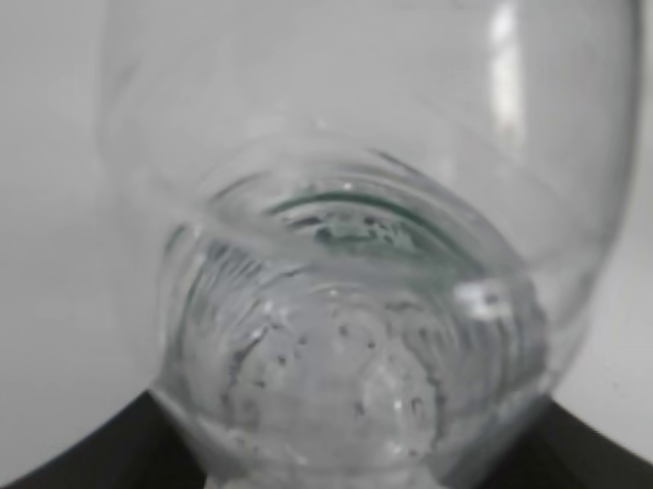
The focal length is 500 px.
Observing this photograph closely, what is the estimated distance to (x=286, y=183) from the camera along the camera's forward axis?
0.25 m

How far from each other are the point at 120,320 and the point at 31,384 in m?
0.04

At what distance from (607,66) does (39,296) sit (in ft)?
1.08

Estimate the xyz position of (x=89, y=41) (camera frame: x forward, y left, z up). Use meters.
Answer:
(0.326, 0.153, 0.120)

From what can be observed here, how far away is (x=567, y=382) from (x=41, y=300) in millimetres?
202

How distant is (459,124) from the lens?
27.9 cm

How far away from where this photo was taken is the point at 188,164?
0.26 metres

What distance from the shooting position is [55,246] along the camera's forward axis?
0.720ft

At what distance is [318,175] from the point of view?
251 millimetres

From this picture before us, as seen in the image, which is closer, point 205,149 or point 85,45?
point 205,149

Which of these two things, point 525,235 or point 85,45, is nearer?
point 525,235

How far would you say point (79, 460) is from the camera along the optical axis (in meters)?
0.07

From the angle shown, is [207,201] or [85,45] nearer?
[207,201]

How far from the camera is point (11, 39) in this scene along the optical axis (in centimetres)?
32.9

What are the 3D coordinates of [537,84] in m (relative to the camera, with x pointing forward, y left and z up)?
(0.298, -0.124, 0.085)

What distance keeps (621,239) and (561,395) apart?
8.3 centimetres

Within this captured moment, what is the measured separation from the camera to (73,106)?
0.929 ft
